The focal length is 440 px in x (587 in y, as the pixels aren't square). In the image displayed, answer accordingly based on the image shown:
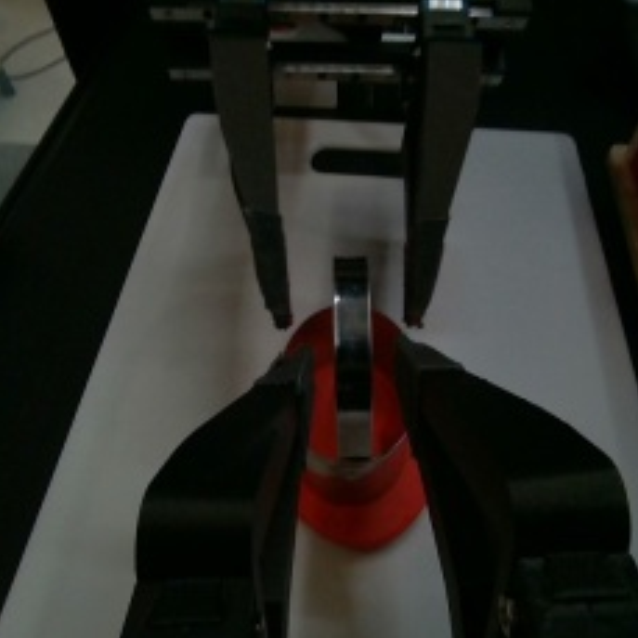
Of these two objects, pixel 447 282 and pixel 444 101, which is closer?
pixel 444 101

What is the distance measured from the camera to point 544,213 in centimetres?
28.2

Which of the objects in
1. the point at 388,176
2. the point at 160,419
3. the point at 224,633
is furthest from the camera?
the point at 388,176

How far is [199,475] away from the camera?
7.7cm

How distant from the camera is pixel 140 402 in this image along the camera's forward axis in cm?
23.4

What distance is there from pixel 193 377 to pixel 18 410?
3.72 inches

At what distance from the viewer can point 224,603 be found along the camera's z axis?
69 millimetres

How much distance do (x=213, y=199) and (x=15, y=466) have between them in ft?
0.55

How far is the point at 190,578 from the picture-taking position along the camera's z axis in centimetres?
7.2

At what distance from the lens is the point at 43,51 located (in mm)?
1745

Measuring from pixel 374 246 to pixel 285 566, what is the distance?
194 millimetres

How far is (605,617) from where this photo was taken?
0.06 meters

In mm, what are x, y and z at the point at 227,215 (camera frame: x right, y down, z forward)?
(-63, -53, 301)

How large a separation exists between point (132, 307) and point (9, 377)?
0.230ft

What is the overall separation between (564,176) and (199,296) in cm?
25.5

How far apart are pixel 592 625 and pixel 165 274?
260mm

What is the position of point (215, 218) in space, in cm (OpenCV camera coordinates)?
(-7.1, -5.2, 30.1)

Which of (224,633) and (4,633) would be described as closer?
(224,633)

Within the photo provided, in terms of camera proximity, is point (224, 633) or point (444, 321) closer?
point (224, 633)

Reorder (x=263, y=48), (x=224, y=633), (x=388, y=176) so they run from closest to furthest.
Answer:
1. (x=224, y=633)
2. (x=263, y=48)
3. (x=388, y=176)

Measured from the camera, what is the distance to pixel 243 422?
3.70 inches

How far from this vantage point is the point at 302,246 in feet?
0.92

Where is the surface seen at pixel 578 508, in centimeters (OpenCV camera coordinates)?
(4.2, 2.3, 7.0)
